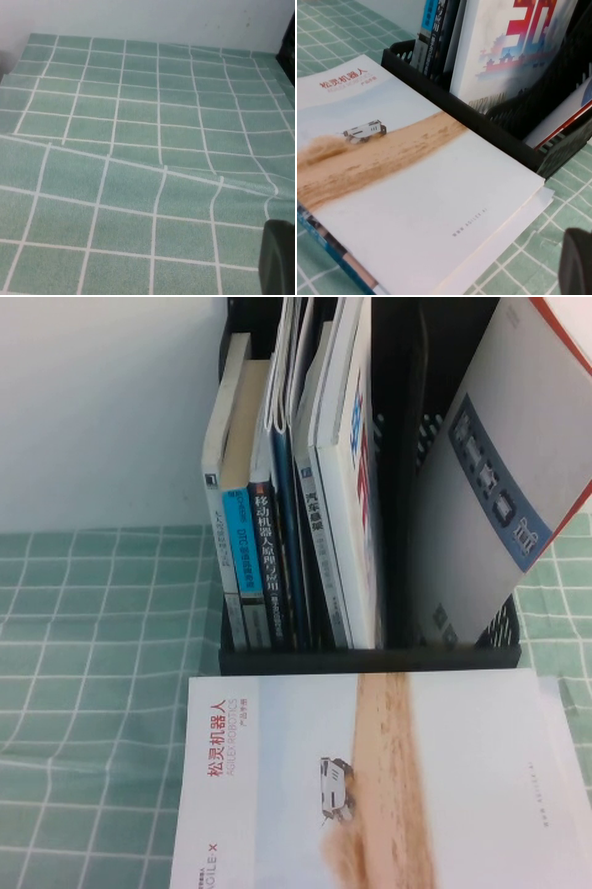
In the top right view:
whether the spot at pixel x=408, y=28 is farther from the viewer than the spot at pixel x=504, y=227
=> Yep
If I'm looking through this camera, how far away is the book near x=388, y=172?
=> 341 mm
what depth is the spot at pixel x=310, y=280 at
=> 303 mm
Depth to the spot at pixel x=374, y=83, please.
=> 437 mm
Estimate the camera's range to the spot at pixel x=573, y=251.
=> 101 mm
